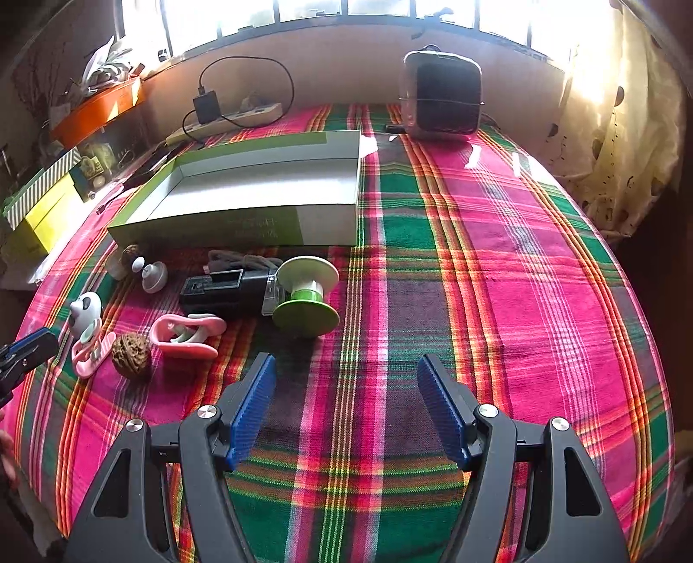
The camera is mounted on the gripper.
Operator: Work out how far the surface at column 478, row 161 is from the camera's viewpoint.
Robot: Depth: 27.8 centimeters.
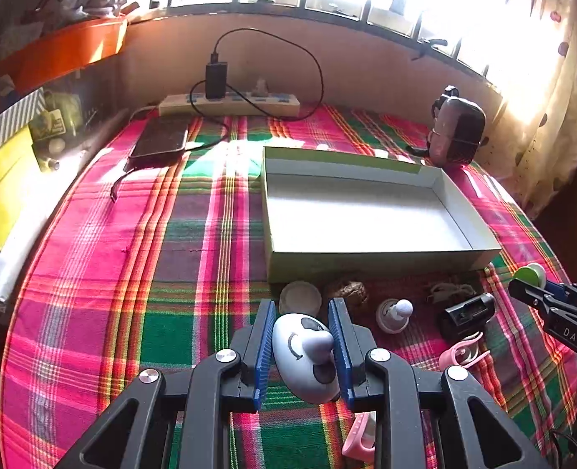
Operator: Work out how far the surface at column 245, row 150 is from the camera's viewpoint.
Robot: Depth: 31.8 centimeters.
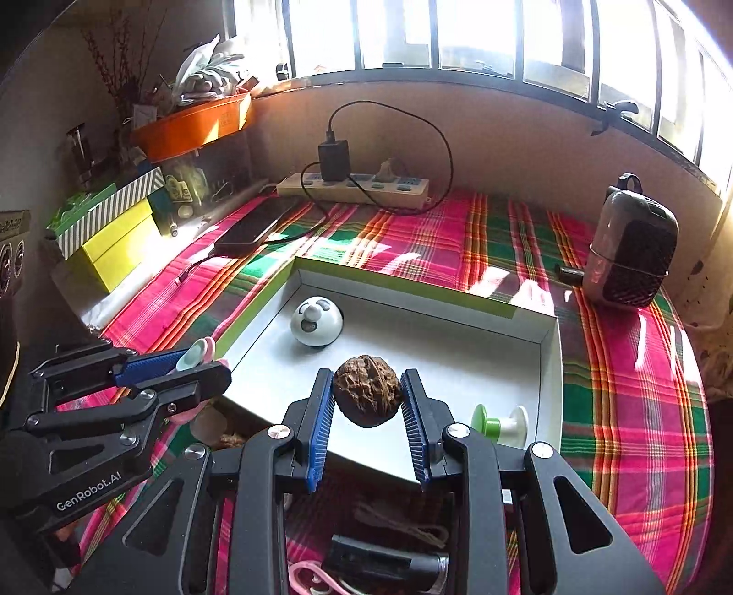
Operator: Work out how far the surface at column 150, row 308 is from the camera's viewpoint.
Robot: Depth: 28.0 centimeters.
